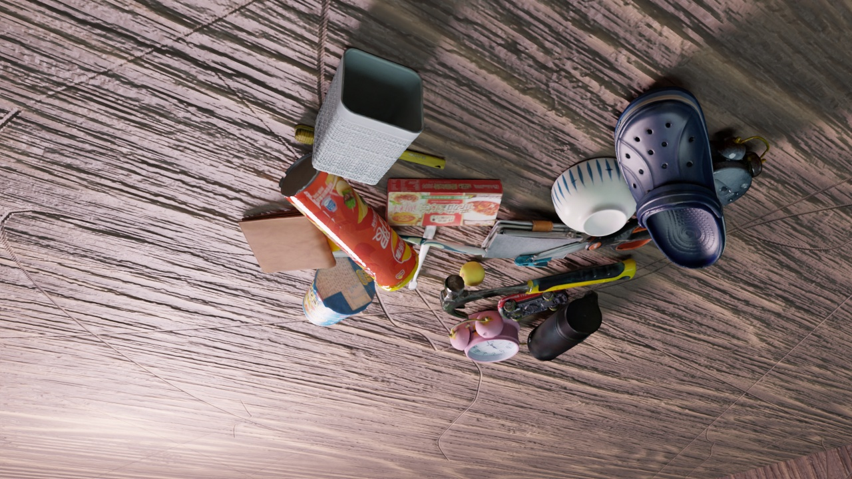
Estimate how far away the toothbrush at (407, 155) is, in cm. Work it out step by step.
Edges: (295, 132), (445, 167)
Actual size across the line of sight ≈ 18.7 cm
Size in the image = √((445 - 295)² + (167 - 132)²) = 154 px
Focal length ≈ 610 px
Distance from the camera = focal length × actual size / size in the image = 610 × 18.7 / 154 = 74.1 cm
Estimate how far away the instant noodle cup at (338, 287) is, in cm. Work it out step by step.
Edges: (303, 313), (370, 276)
Actual size across the line of sight ≈ 12.0 cm
Size in the image = √((370 - 303)² + (313 - 276)²) = 77 px
Distance from the camera = focal length × actual size / size in the image = 610 × 12.0 / 77 = 95.1 cm
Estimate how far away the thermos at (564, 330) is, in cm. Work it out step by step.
Edges: (528, 350), (599, 307)
Actual size across the line of sight ≈ 14.6 cm
Size in the image = √((599 - 528)² + (350 - 307)²) = 83 px
Distance from the camera = focal length × actual size / size in the image = 610 × 14.6 / 83 = 107.3 cm
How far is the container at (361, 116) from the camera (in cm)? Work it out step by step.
Edges: (392, 61), (348, 179)
Actual size across the line of sight ≈ 13.6 cm
Size in the image = √((392 - 348)² + (179 - 61)²) = 126 px
Distance from the camera = focal length × actual size / size in the image = 610 × 13.6 / 126 = 65.8 cm
